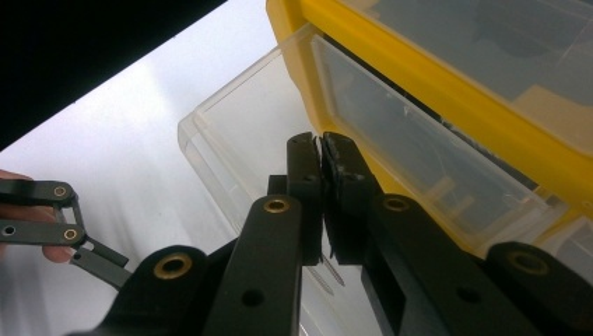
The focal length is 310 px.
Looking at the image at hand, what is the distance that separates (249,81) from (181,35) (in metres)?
0.24

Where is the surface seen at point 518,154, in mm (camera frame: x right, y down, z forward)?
(62, -4, 84)

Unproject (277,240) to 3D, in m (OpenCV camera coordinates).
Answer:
(-0.004, 0.015, 0.064)

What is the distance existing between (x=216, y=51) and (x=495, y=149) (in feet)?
0.93

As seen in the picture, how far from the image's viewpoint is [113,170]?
0.873 ft

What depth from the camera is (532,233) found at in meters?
0.09

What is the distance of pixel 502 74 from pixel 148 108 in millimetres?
287

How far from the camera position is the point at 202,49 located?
0.31m

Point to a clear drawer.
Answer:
(238, 140)

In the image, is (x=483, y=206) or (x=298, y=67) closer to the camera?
(x=483, y=206)

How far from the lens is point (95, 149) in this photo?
28.1 centimetres

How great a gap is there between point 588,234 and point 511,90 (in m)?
0.04

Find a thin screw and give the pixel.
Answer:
(334, 272)

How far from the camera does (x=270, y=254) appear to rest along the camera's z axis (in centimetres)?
6.0

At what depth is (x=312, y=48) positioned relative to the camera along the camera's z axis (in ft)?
0.48

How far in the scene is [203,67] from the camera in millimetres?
301

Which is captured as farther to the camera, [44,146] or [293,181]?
[44,146]

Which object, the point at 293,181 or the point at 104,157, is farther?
the point at 104,157

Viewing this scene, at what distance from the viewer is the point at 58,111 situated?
0.34m
